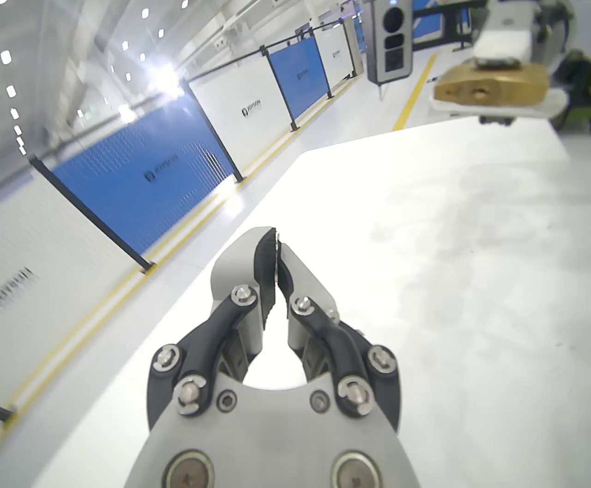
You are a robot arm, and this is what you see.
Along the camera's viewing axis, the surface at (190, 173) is 223.9 cm out.
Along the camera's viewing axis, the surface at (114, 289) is 185.6 cm out.
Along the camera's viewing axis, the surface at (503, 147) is 36.1 cm out.
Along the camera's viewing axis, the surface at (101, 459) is 25.6 cm out.
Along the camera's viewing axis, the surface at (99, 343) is 152.0 cm out.
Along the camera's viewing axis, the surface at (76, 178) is 155.7 cm out.
